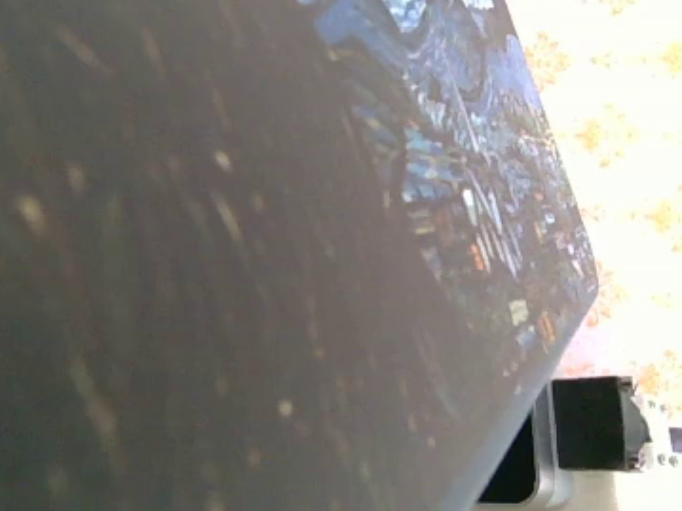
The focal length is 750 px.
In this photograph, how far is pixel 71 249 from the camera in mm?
45

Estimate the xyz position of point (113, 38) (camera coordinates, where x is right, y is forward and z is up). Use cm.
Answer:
(-1.6, 5.1, 1.5)

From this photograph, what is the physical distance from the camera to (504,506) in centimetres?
19.8

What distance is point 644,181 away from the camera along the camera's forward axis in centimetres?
69.4

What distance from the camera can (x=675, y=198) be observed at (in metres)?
0.685

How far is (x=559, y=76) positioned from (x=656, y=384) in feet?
0.944

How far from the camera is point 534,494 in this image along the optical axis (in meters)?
0.189

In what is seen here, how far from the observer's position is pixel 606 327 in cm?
69.4

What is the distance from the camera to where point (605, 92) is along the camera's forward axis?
71.2 centimetres

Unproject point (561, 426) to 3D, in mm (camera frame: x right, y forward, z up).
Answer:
(54, 197, -43)

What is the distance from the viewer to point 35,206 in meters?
0.043

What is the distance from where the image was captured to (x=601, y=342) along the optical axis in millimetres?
696

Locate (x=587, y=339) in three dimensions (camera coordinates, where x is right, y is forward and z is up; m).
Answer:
(0.216, 0.700, -0.074)

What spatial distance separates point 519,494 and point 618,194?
0.557m
